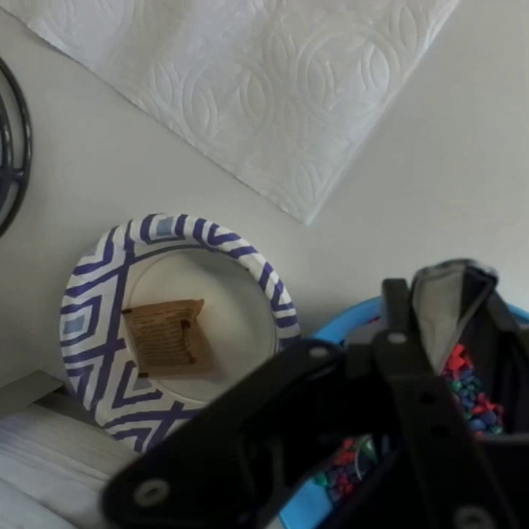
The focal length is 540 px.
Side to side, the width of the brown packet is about 4.7 cm.
